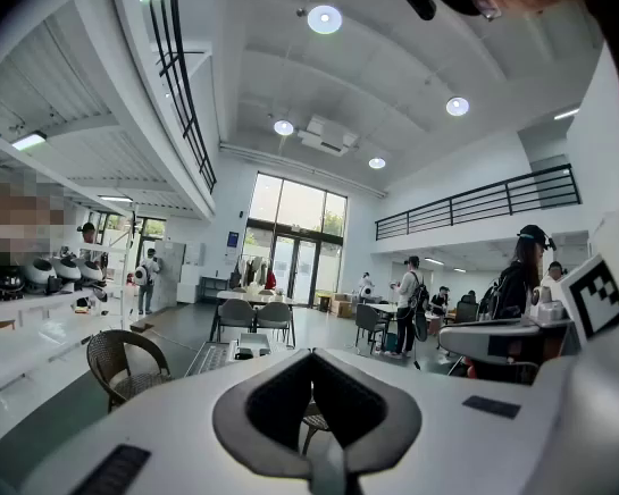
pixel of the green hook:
no green hook in this image
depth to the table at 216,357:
0.81 meters
